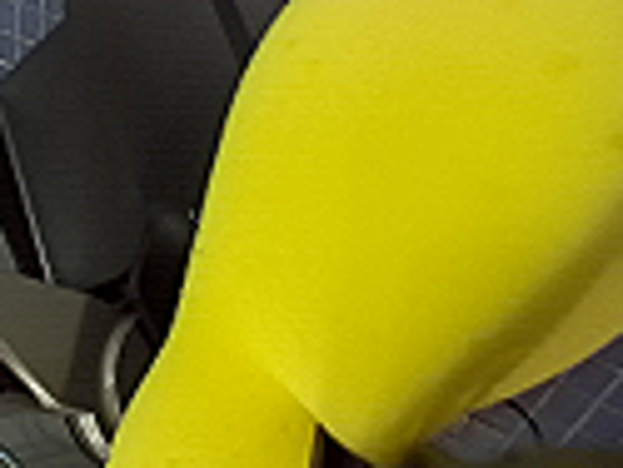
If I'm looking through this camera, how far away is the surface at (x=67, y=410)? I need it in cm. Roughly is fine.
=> approx. 26 centimetres
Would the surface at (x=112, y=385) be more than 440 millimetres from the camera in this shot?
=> no
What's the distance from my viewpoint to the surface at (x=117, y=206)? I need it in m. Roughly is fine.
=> approx. 0.37 metres
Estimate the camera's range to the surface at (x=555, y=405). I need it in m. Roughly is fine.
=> approx. 0.61 metres
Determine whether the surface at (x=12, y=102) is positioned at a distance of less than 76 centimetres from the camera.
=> yes
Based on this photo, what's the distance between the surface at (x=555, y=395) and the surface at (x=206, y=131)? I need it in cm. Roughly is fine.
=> approx. 59 centimetres
